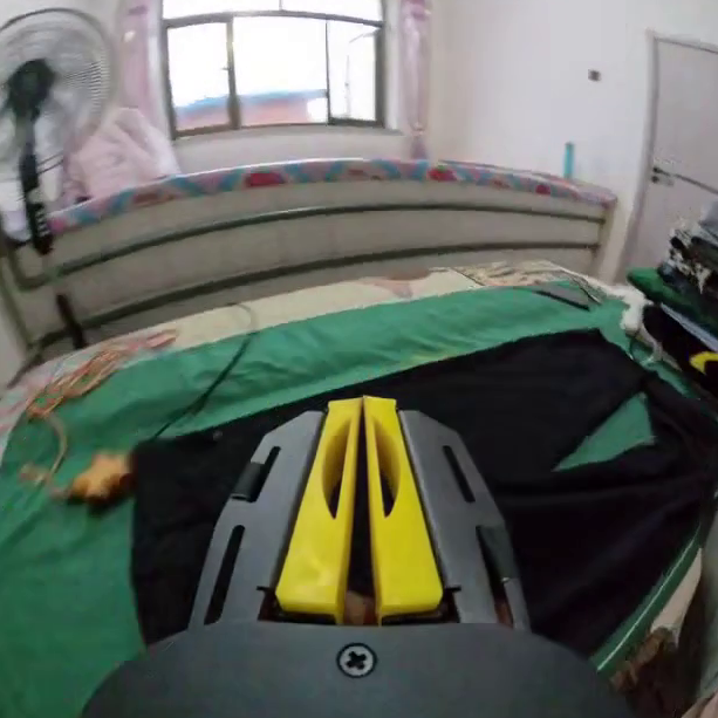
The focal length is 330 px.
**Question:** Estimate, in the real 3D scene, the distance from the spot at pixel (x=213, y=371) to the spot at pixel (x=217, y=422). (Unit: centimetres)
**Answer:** About 9.9 centimetres apart.

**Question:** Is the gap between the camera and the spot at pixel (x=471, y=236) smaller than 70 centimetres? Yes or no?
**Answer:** no

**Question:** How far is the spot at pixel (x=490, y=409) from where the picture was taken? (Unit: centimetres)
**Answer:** Looks like 42.9 centimetres.

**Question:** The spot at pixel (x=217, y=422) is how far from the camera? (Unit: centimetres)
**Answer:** Somewhere near 43.0 centimetres.

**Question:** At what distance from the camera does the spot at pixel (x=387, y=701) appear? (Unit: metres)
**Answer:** It's roughly 0.033 metres from the lens.

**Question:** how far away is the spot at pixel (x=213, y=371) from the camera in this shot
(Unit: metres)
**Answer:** 0.494 metres from the camera.

